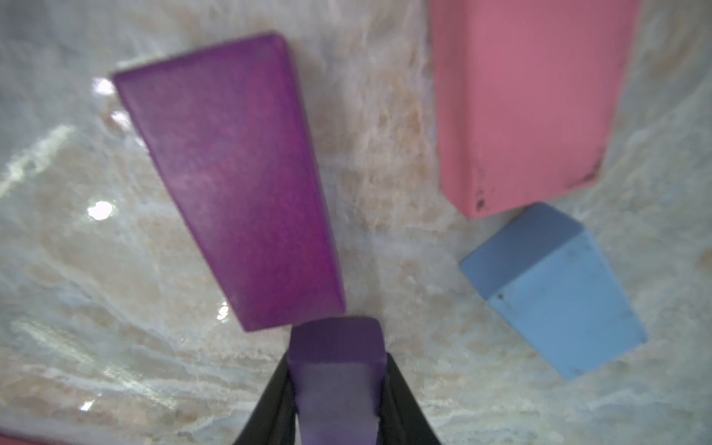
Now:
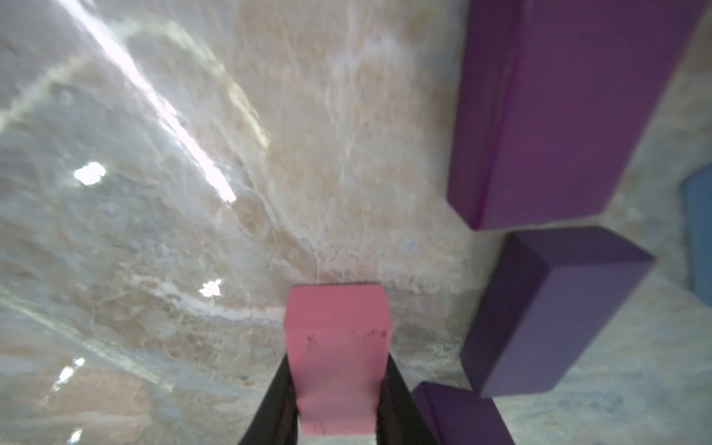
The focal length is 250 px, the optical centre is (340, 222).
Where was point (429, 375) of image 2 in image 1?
hidden
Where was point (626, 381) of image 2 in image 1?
[531, 417]
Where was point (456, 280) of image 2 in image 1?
hidden
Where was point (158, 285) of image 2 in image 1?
[45, 370]
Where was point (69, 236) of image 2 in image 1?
out of view
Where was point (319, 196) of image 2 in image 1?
[149, 299]
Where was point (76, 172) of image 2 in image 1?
out of view
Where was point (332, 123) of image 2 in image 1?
[135, 252]
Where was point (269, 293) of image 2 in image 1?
[141, 369]
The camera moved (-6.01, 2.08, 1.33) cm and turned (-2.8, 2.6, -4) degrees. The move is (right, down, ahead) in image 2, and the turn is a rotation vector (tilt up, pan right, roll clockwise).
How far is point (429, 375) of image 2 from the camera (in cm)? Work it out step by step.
Same point in image 1: hidden, so can't triangulate
Estimated depth ~ 11.3 cm
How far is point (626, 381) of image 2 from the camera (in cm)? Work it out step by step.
Same point in image 1: (531, 417)
Lens distortion: small, but non-square pixels can throw off triangulation
Estimated depth ~ 13.2 cm
